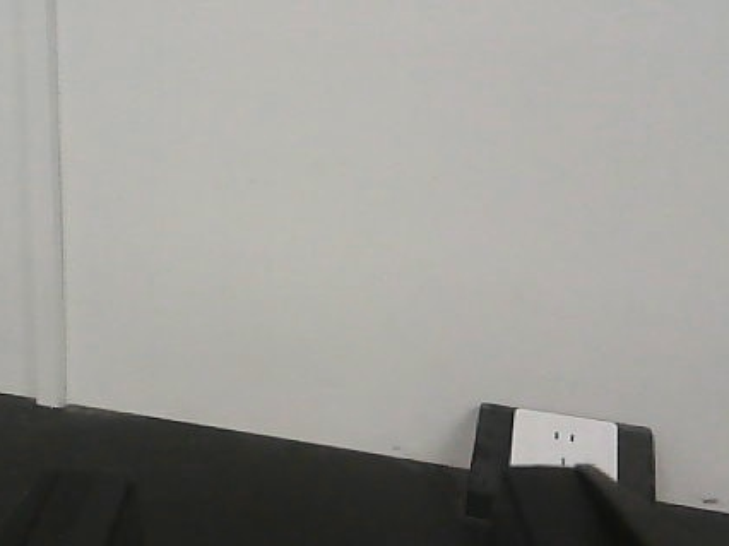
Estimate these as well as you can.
The surface at (635, 293) is farther from the camera than the surface at (124, 502) by 63.5 cm.
The surface at (685, 225) is farther from the camera than the surface at (67, 512) by 61.9 cm.
The depth of the surface at (483, 173) is 74.5 cm.
The surface at (512, 14) has a depth from the camera of 71.3 cm.
As the crow flies, the surface at (635, 293) to the surface at (483, 173) is 16.6 cm.
